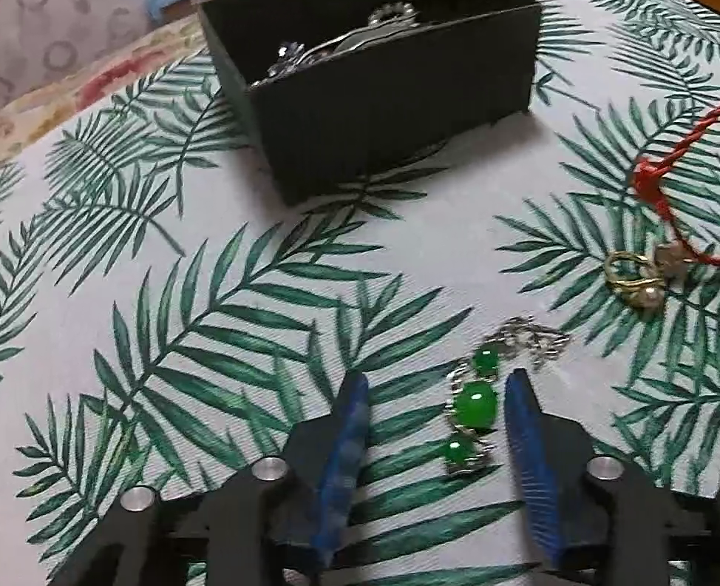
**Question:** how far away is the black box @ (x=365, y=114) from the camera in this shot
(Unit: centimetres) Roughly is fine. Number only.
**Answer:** 16

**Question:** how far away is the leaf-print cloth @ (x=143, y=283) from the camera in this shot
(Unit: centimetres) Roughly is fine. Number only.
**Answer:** 17

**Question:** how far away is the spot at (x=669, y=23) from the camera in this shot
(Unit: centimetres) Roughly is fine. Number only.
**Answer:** 25

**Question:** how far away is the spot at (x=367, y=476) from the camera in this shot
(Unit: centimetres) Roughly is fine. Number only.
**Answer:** 12

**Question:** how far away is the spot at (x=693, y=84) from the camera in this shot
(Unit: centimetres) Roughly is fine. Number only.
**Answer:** 20

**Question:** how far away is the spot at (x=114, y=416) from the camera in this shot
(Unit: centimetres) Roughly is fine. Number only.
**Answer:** 14

